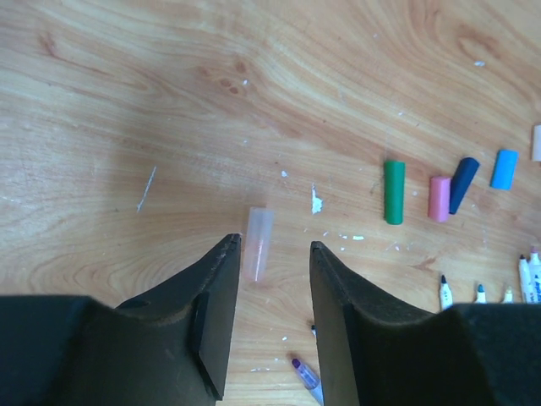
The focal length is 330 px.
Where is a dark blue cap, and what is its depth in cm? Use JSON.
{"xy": [462, 184], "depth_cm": 23.5}
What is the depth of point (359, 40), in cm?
18.5
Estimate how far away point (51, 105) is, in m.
0.13
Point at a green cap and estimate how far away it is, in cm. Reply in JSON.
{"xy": [394, 192], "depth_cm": 20.9}
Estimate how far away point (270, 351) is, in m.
0.20
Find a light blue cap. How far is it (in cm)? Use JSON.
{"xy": [504, 168], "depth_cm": 25.7}
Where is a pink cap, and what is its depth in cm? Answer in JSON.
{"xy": [439, 198], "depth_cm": 22.7}
